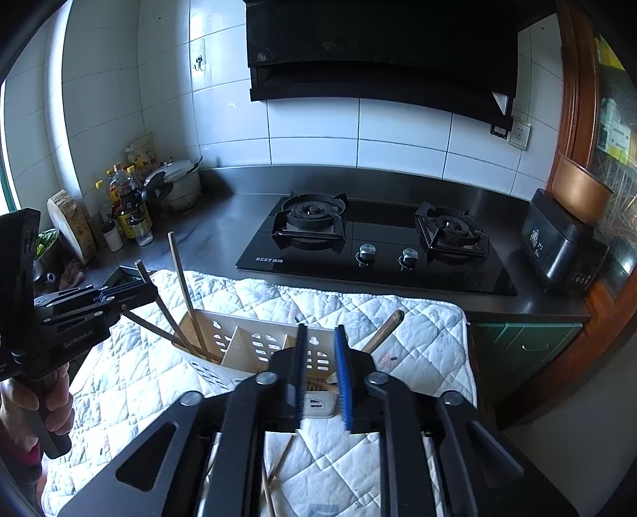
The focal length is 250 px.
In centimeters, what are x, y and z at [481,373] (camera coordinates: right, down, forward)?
(53.3, 33.5, 61.5)

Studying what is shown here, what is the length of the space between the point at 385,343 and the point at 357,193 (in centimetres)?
63.2

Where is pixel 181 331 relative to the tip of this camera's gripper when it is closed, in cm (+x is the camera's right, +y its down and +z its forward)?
(-15.4, 3.2, 11.1)

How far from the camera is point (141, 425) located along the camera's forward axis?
0.843 feet

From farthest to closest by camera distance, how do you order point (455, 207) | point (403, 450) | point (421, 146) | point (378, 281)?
1. point (455, 207)
2. point (421, 146)
3. point (378, 281)
4. point (403, 450)

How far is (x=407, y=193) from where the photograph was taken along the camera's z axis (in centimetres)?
83.1

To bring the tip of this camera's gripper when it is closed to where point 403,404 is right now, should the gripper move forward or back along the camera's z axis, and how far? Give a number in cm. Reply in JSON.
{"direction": "back", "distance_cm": 6.8}

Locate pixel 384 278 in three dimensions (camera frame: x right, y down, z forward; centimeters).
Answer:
(15.5, 1.8, 55.3)

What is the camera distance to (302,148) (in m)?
0.82

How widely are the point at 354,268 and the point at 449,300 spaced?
0.779 ft

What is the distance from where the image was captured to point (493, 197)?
74.8 cm

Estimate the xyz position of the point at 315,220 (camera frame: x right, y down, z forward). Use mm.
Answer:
(-6, -139, 669)

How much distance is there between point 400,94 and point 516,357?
89.7cm

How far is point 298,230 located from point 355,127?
427 millimetres

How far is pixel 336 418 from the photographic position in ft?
0.98

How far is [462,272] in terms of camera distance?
0.56 m

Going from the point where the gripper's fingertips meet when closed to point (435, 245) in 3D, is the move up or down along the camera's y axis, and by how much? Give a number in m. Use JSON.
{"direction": "up", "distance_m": 0.108}

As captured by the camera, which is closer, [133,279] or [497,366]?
[497,366]

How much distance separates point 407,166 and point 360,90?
32.6 cm

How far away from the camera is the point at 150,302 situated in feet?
0.59

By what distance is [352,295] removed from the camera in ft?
1.58

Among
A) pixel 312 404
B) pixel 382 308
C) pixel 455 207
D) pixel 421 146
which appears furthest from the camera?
pixel 455 207

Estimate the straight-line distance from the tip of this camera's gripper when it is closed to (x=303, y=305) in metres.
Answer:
0.34

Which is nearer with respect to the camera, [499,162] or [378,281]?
[378,281]

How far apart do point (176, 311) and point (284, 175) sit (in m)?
0.64

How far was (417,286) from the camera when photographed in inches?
20.83

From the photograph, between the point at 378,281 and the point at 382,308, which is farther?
the point at 378,281
